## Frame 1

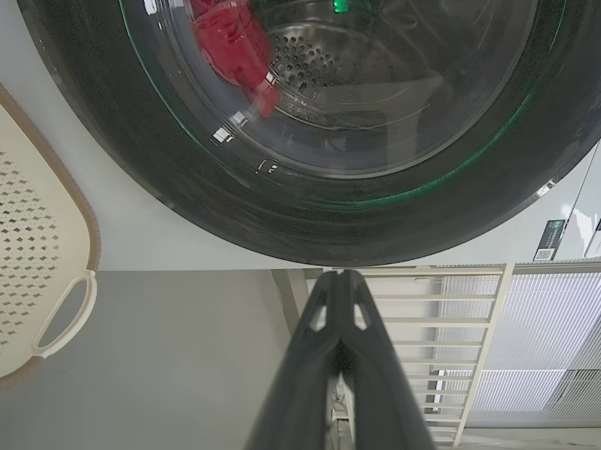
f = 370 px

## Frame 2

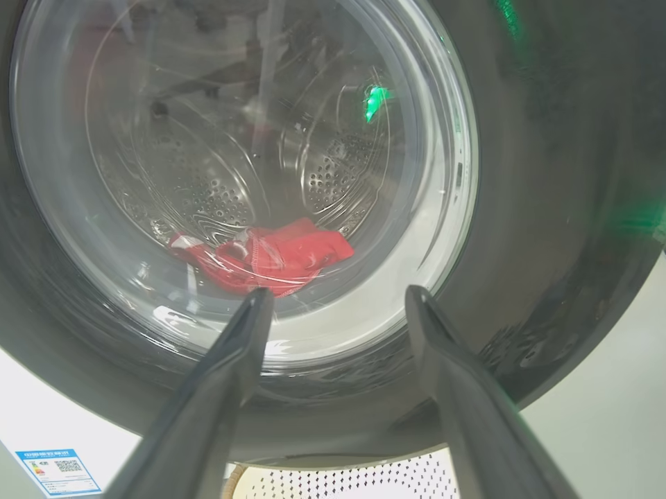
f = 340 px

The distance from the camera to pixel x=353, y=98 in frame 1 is 16.1 inches.
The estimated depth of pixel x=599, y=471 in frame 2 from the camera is 21.1 inches.
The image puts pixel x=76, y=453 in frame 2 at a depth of 15.6 inches.
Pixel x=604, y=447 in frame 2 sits 22.1 inches from the camera.
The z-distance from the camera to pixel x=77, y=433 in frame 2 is 14.9 inches.
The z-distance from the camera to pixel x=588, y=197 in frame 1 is 15.1 inches.
